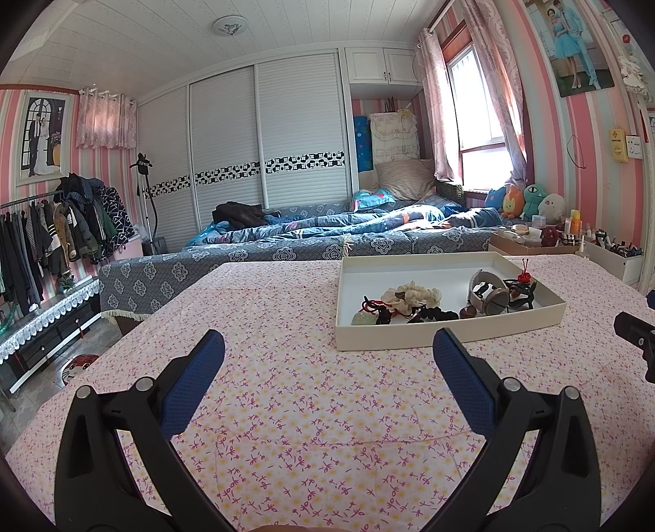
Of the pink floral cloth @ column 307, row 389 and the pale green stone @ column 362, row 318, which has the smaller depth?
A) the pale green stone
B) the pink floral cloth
B
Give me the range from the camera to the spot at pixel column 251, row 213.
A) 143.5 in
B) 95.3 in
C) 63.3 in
B
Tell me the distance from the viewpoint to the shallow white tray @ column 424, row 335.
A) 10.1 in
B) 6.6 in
A
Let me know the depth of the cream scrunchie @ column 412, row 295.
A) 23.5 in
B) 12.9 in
B
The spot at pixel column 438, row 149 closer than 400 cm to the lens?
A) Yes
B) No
A
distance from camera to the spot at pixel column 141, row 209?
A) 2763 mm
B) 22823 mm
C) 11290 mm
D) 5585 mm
A
